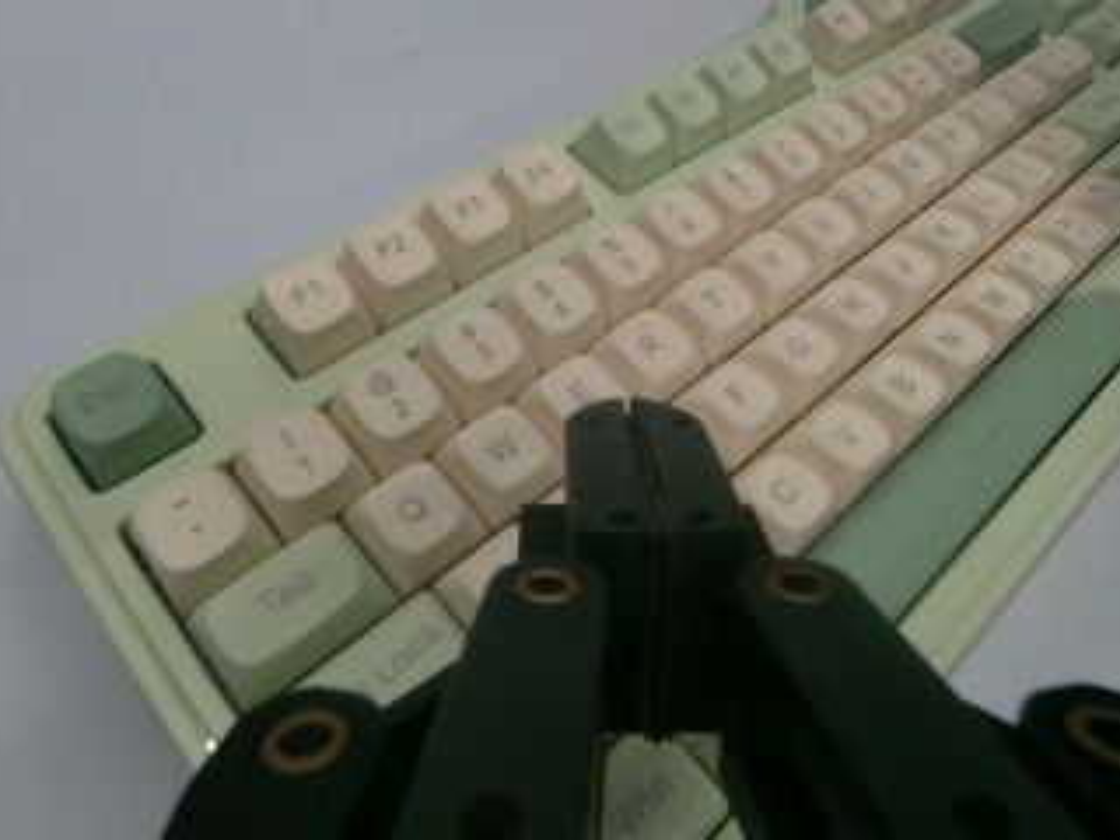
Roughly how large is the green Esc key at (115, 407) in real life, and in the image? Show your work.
Physical size ≈ 1.9 cm
Edge pixels: (90, 365), (148, 464)
Size in the image = √((148 − 90)² + (464 − 365)²) = 115 px
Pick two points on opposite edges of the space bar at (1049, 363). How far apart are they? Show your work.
Physical size ≈ 1.7 cm
Edge pixels: (1024, 338), (1086, 400)
Size in the image = √((1086 − 1024)² + (400 − 338)²) = 88 px
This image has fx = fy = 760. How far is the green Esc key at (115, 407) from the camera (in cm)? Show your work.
Depth = focal length × physical size ÷ size in the image = 760 × 1.9 ÷ 115 = 12.6 cm
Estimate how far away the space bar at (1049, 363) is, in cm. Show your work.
Depth = focal length × physical size ÷ size in the image = 760 × 1.7 ÷ 88 = 14.7 cm
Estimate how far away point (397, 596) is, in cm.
12.3
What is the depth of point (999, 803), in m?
0.05
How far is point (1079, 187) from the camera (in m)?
0.19
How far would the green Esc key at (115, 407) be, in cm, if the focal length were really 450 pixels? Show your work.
Depth = focal length × physical size ÷ size in the image = 450 × 1.9 ÷ 115 = 7.4 cm
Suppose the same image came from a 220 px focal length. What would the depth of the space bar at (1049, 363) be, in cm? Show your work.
Depth = focal length × physical size ÷ size in the image = 220 × 1.7 ÷ 88 = 4.2 cm
